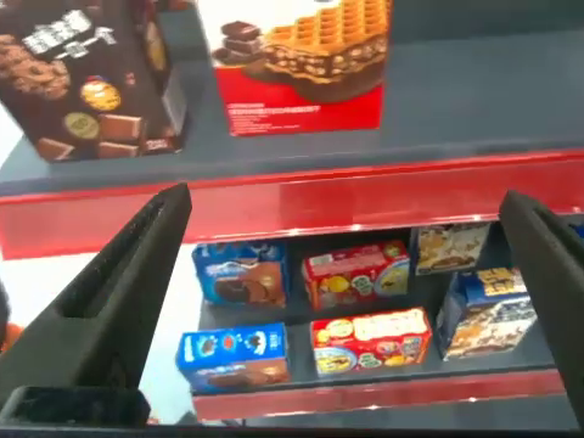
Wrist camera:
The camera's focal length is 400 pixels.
<question>Which of these is closer to the viewer: point (527,376) or point (262,50)?</question>
<answer>point (262,50)</answer>
<question>Which one is closer to the lens, point (134,341) or point (318,342), in this image?</question>
<answer>point (134,341)</answer>
<question>Is point (583,186) out past 15 centimetres from the camera?</question>
<answer>yes</answer>
<question>Find the depth of point (337,252). Use centimeters.</question>
<answer>56</answer>
<question>Could you estimate how far point (215,396) is from the camera (centimeters)?</question>
<answer>52</answer>
<question>How far is point (262,50) from point (318,342) (centimeters)?</question>
<answer>37</answer>
